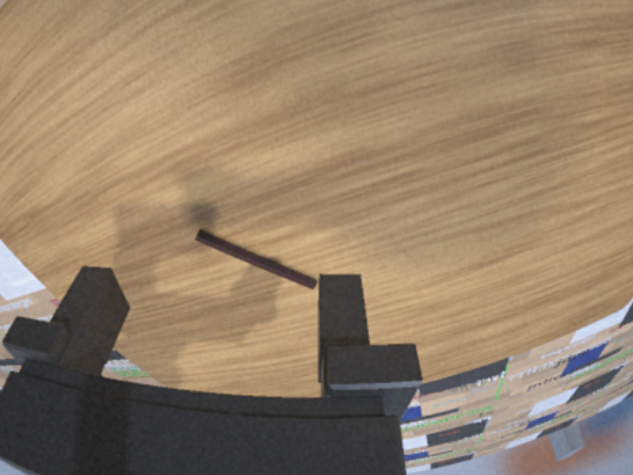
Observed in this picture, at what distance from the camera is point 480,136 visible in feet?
0.50

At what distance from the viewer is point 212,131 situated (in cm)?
15.0

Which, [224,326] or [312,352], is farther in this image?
[312,352]

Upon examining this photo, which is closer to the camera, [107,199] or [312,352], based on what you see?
[107,199]

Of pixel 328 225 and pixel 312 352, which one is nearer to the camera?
pixel 328 225

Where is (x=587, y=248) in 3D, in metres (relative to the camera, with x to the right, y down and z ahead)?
(0.203, 0.009, 0.208)

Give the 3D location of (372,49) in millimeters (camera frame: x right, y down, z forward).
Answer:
(23, -77, 128)

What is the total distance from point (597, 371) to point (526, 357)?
0.22 metres

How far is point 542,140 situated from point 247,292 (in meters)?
0.20

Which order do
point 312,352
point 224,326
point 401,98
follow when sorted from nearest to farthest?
point 401,98, point 224,326, point 312,352

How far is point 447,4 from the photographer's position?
0.375 feet

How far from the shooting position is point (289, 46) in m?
0.13

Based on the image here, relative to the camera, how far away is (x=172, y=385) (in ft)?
1.04

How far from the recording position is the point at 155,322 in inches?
9.60

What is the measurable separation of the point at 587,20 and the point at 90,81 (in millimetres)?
239

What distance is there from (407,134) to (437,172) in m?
0.03

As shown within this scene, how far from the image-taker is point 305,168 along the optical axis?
165mm

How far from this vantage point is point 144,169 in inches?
6.31

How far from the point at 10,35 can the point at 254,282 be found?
0.20 meters

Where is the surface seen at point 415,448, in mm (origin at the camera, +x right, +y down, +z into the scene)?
(169, 357, 502)

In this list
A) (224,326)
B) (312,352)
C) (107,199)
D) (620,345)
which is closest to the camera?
(107,199)

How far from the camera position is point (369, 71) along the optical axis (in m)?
0.13

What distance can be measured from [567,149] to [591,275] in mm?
140
